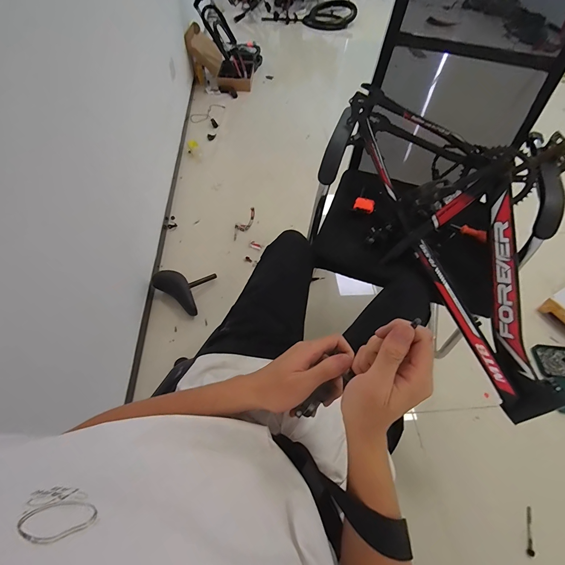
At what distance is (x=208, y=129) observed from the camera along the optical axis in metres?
2.11

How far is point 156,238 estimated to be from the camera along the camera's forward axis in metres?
1.32

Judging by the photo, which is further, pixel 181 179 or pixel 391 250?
pixel 181 179

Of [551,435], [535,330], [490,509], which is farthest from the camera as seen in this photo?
[535,330]

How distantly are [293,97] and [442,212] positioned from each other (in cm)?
184.0

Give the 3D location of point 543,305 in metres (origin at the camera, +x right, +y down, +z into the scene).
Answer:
(1.055, 0.092, 1.212)

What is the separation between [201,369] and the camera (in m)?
0.48

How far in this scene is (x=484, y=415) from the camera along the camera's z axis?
100.9 cm

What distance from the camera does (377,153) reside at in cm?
76.0

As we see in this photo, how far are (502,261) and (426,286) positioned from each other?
165mm

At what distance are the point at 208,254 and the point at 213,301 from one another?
0.837 feet

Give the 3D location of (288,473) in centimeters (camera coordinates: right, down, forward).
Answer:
(0.6, 19.7, 30.9)

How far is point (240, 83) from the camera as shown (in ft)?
7.34

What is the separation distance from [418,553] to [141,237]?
1374mm

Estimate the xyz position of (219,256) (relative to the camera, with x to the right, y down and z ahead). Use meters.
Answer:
(-0.294, -0.120, 1.394)

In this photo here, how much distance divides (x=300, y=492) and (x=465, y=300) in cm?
83.5

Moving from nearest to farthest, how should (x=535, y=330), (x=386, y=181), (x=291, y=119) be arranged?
(x=386, y=181)
(x=535, y=330)
(x=291, y=119)

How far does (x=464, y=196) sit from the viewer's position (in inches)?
28.33

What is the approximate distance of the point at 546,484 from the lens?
896mm

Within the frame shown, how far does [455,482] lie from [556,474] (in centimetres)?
30.6

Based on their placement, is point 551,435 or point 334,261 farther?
point 551,435

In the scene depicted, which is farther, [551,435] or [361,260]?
[551,435]

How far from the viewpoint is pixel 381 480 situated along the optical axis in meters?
0.28
